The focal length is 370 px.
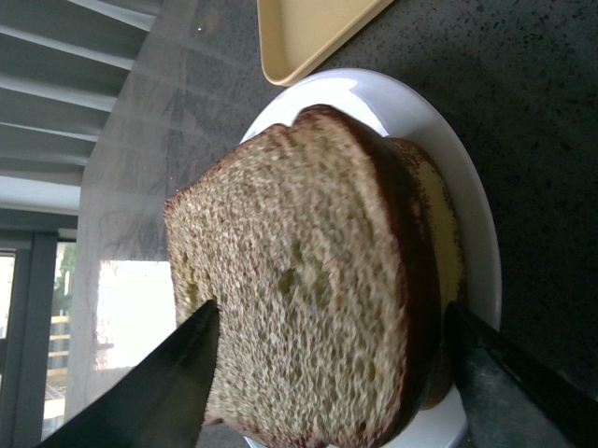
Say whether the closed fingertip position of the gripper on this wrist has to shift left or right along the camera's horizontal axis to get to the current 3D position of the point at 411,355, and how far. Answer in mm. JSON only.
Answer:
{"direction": "right", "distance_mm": 19}

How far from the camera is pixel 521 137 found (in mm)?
132

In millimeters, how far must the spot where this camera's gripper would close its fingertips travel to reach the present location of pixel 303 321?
17

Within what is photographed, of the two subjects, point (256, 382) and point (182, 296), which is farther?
point (182, 296)

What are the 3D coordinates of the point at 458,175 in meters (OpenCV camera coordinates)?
(0.052, -0.017, 0.121)

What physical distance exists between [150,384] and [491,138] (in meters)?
0.139

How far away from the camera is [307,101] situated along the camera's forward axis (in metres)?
0.198

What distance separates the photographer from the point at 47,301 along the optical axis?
3.987 ft

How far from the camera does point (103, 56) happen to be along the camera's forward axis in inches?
26.31

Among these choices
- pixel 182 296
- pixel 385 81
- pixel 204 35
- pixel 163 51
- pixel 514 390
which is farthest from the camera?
pixel 163 51

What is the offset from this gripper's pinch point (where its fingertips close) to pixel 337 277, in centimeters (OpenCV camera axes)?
(0.3, -0.9, 0.4)

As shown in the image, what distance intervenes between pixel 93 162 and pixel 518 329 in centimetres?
101.0

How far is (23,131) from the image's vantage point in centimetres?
84.6

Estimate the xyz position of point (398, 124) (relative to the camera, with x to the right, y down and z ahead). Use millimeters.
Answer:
(39, -41, 146)

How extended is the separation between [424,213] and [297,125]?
0.167ft

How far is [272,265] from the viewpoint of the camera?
0.127 metres

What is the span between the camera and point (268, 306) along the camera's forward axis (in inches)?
5.05

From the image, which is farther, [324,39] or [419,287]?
[324,39]

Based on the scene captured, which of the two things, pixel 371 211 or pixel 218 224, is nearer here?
pixel 371 211

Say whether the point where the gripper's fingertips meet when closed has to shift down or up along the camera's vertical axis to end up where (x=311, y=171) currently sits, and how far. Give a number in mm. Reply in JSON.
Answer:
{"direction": "up", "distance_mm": 40}

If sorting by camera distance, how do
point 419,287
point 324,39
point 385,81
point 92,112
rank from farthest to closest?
1. point 92,112
2. point 324,39
3. point 385,81
4. point 419,287

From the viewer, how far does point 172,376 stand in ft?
0.231

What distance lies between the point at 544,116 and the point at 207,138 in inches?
12.09

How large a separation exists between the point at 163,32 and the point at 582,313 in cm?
61.2

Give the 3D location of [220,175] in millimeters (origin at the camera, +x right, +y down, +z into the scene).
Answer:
(-34, -23, 161)

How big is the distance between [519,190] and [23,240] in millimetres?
1470

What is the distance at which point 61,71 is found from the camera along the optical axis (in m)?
0.698
